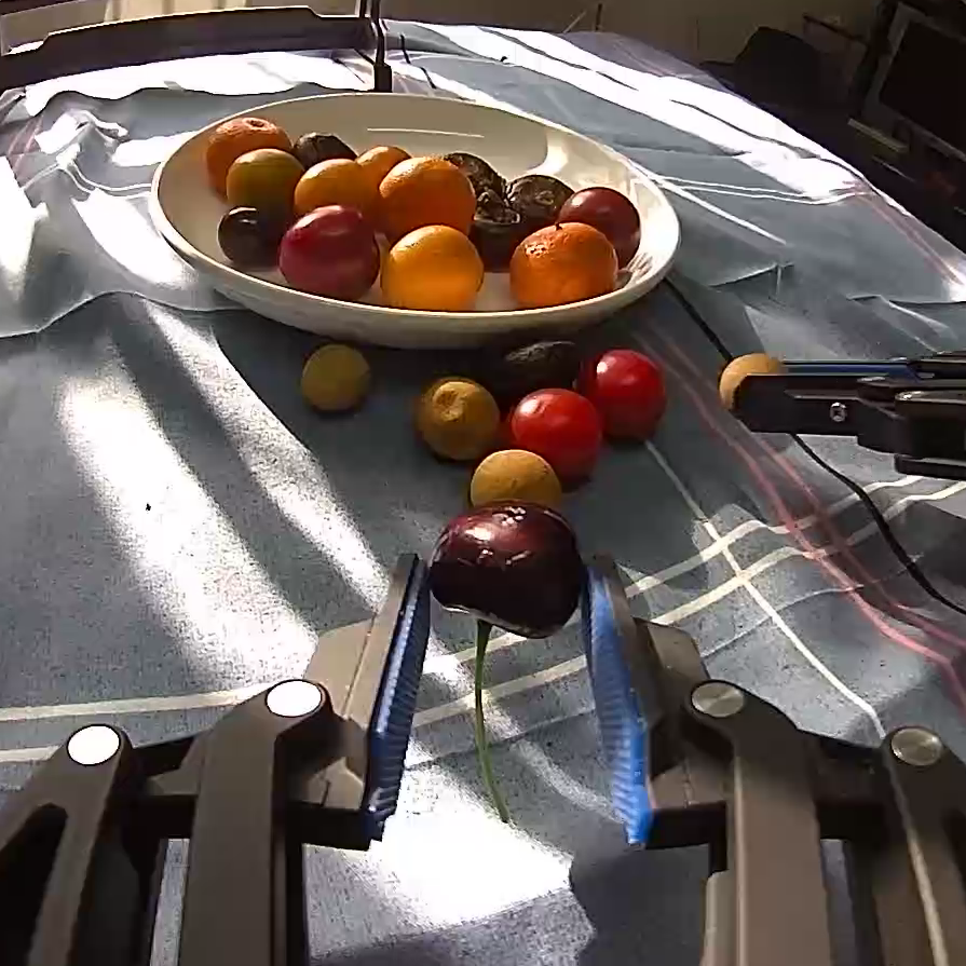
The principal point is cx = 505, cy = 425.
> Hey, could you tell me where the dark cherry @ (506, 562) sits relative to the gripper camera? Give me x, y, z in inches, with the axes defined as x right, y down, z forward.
(0.0, 1.0, 4.5)
